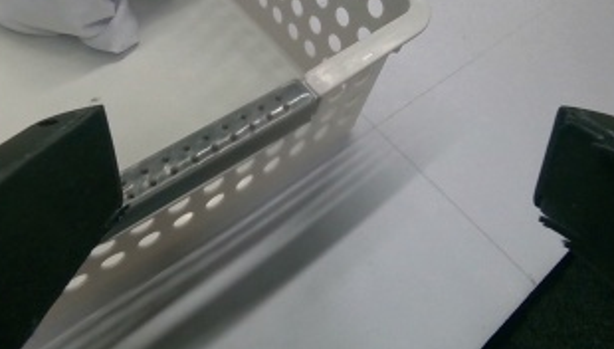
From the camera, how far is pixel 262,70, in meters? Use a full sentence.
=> Along the camera's viewing axis, pixel 262,70 is 0.242 m out.
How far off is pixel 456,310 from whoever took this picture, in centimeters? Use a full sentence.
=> Relative to the camera, pixel 456,310 sits at a depth of 18.9 cm.
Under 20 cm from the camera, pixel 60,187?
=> yes
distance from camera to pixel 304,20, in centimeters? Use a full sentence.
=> Looking through the camera, pixel 304,20 is about 21.7 cm away.
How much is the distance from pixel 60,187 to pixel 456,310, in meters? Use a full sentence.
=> The segment joining pixel 60,187 and pixel 456,310 has a length of 0.168 m.
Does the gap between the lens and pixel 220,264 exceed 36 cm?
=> no
